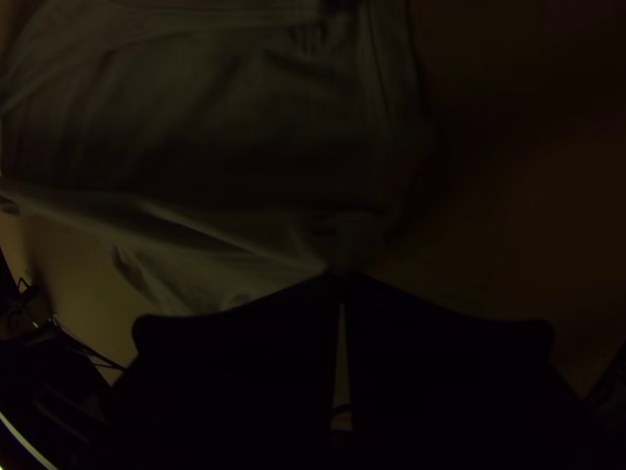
Camera-to-point at <196, 191> range? Answer in cm. Number only.

16.2

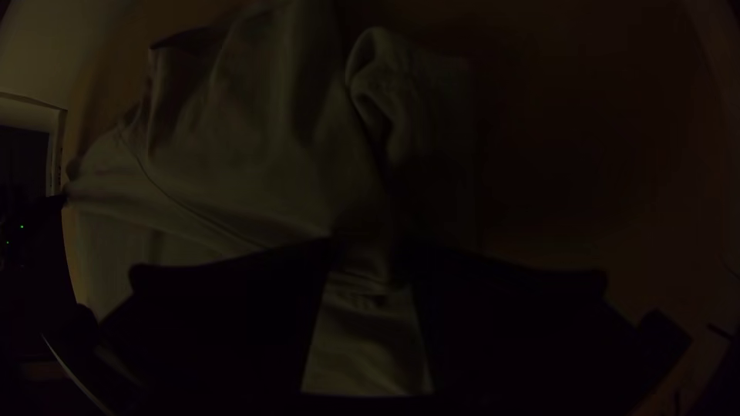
Camera-to-point at <465, 21> range? Answer in cm. Number only.

11.3

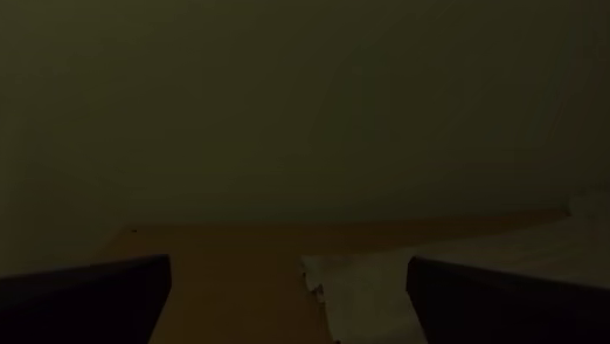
Camera-to-point at <361, 96> range? Answer in cm. Number only.

55.6

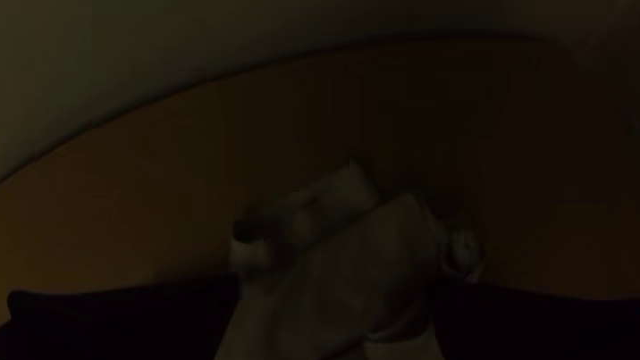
Camera-to-point at <488, 192> range? Answer in cm. Number only.

32.5

